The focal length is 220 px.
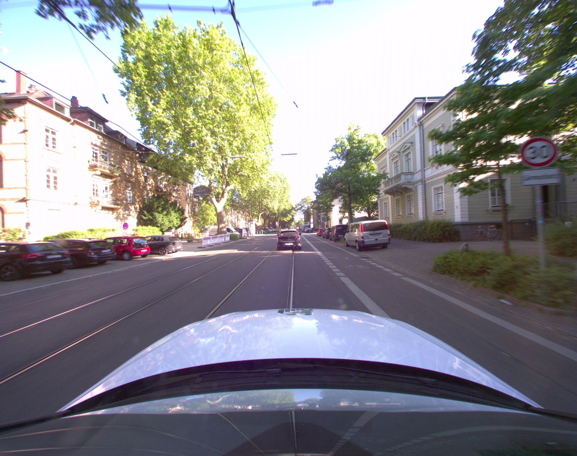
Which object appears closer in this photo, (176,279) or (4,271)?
(176,279)

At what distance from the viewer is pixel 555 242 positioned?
7.43m

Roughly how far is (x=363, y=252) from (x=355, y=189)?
9.04 meters

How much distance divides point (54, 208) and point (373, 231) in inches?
1106

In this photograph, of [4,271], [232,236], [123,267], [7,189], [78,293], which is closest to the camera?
[78,293]

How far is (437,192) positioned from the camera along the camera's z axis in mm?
16657

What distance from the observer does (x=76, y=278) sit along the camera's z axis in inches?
329

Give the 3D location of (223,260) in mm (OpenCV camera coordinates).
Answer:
(-3480, 1692, 10871)

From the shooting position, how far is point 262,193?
6571cm

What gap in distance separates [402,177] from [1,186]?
114 feet

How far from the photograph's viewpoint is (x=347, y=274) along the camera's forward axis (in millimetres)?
6923

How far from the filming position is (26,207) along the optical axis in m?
15.6

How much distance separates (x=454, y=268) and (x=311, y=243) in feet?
51.4

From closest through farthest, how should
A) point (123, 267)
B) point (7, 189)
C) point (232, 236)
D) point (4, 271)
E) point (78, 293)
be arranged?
point (78, 293) → point (4, 271) → point (123, 267) → point (7, 189) → point (232, 236)

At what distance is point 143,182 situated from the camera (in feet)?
106

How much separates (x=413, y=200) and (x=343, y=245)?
25.6ft

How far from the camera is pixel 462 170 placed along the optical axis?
256 inches

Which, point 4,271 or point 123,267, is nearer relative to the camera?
point 4,271

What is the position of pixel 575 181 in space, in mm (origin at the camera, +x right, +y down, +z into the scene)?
(18330, -2869, 13963)

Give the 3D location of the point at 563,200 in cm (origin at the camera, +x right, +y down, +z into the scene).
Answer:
(1742, -166, 1390)

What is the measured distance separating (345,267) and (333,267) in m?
0.45

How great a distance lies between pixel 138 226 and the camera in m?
31.1

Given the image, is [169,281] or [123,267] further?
[123,267]
